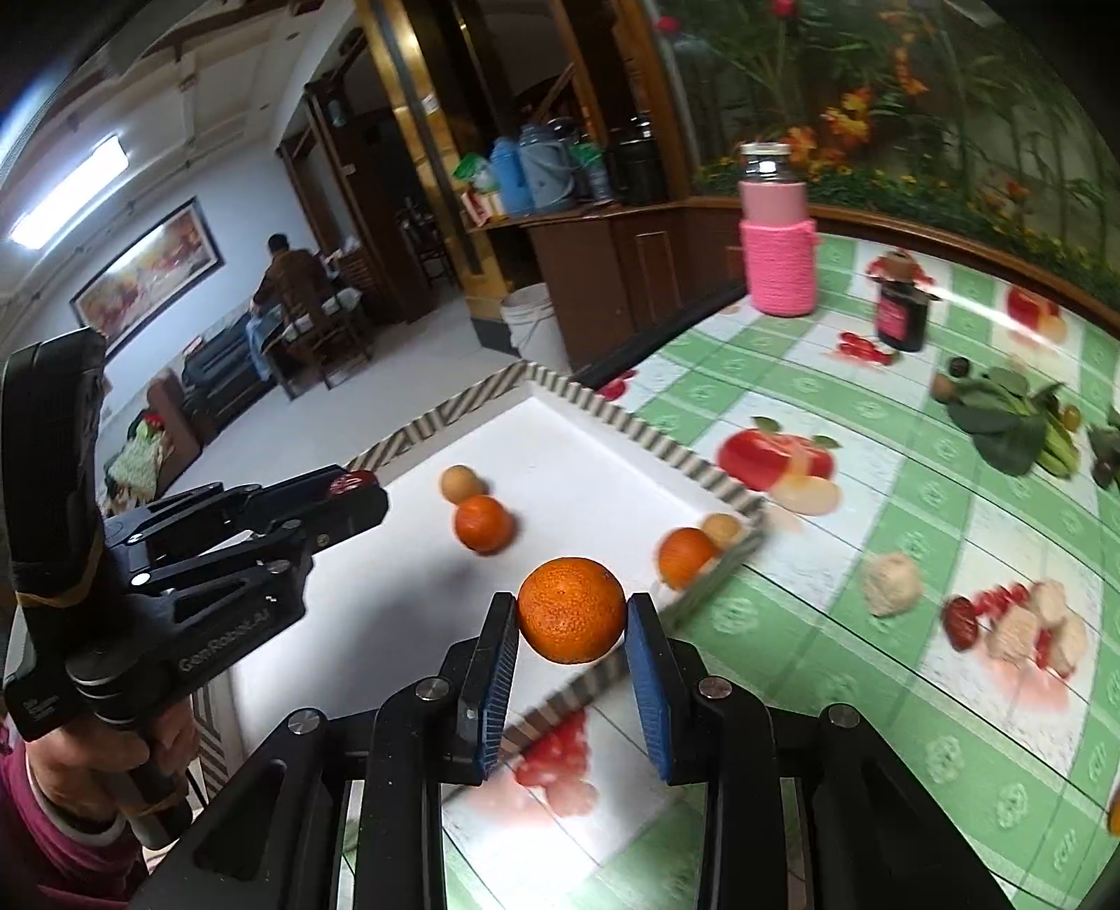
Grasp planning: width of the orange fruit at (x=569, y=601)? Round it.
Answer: Approx. 0.03 metres.
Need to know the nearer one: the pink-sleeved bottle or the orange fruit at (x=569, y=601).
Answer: The orange fruit.
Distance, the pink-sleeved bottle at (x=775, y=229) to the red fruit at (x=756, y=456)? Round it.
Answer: Approx. 0.25 metres.
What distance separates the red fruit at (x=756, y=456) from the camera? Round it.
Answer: Approx. 0.26 metres.
